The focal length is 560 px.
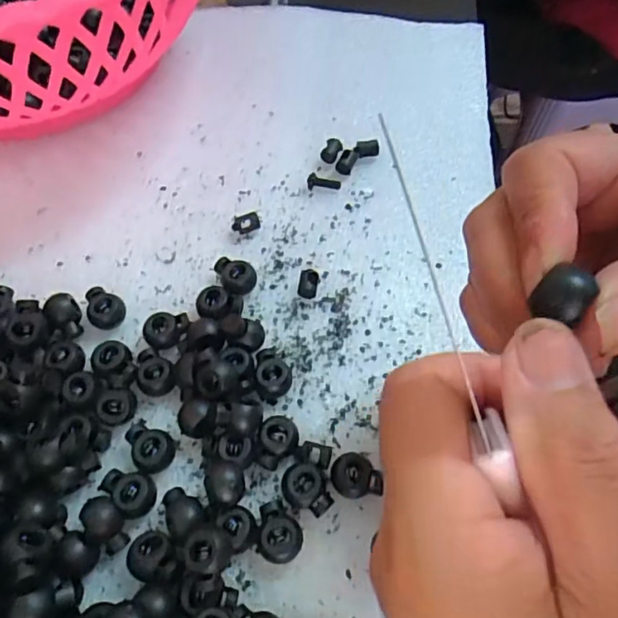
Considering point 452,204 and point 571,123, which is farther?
point 571,123

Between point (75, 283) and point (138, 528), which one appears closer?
point (138, 528)

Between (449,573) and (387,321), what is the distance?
17.2cm

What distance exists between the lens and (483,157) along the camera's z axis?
33.1 centimetres

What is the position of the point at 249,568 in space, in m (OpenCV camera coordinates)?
(-0.024, 0.103, 0.229)

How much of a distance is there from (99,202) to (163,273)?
67 mm

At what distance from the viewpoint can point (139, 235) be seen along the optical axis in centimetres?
30.9

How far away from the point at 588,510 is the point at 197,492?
0.170 metres

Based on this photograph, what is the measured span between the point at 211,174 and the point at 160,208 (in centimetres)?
3.6

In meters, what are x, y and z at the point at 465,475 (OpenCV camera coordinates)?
(0.034, 0.035, 0.122)

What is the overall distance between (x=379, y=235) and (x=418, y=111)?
0.100m

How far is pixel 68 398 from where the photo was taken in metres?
0.251

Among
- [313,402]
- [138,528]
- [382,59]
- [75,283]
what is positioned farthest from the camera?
[382,59]

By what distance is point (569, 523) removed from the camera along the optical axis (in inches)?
4.44

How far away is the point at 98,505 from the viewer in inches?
8.93

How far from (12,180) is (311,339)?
203 mm

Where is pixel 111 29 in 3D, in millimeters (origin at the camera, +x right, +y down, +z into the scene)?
(-96, -136, 268)

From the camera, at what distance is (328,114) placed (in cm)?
34.6

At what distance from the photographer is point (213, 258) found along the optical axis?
299 mm

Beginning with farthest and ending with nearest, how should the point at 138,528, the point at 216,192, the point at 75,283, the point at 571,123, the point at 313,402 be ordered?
the point at 571,123 → the point at 216,192 → the point at 75,283 → the point at 313,402 → the point at 138,528

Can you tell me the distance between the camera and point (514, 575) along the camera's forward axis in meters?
0.113

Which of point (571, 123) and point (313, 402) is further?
point (571, 123)

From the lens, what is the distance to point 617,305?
146mm
